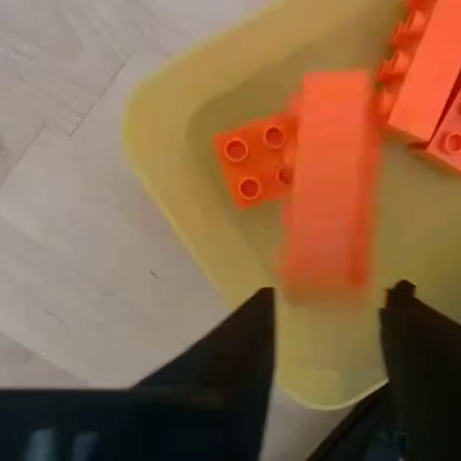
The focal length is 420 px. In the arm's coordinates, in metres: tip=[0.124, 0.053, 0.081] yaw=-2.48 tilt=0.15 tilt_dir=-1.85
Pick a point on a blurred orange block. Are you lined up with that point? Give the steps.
Blurred orange block: pixel (329, 179)
Going straight down, the gripper lands at: (314, 279)
Error right in the picture: about 0.006 m
Error up in the picture: about 0.029 m
Picture right, in the arm's axes = (cos(yaw), sin(yaw)) = (cos(-2.48), sin(-2.48)) = (-0.789, -0.614)
Picture up, in the arm's axes = (-sin(yaw), cos(yaw)) = (0.614, -0.789)
Move = error right * picture right + error up * picture up = 0.006 * (-0.789, -0.614) + 0.029 * (0.614, -0.789) = (0.013, -0.027) m
Goal = tip + move = (0.124, 0.053) + (0.013, -0.027) = (0.137, 0.026) m
Length of the move = sqrt(0.013^2 + (-0.027)^2) = 0.030 m
Lined up (within 0.02 m)? 0.030 >= 0.02, so no
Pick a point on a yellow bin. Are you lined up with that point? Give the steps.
Yellow bin: pixel (194, 115)
Going straight down, the gripper lands at: (314, 279)
Error right in the picture: about -0.040 m
Error up in the picture: about 0.048 m
Picture right, in the arm's axes = (cos(yaw), sin(yaw)) = (cos(-2.48), sin(-2.48)) = (-0.789, -0.614)
Picture up, in the arm's axes = (-sin(yaw), cos(yaw)) = (0.614, -0.789)
Move = error right * picture right + error up * picture up = -0.040 * (-0.789, -0.614) + 0.048 * (0.614, -0.789) = (0.061, -0.013) m
Goal = tip + move = (0.124, 0.053) + (0.061, -0.013) = (0.185, 0.040) m
Length of the move = sqrt(0.061^2 + (-0.013)^2) = 0.062 m
Lined up (within 0.02 m)? 0.062 >= 0.02, so no
